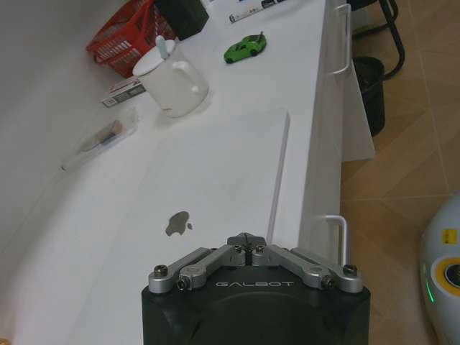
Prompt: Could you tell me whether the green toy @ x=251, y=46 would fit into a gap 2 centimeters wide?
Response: no

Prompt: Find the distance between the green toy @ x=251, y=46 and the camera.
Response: ~47.0 centimeters

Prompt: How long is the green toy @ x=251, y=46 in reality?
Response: ~7.8 centimeters

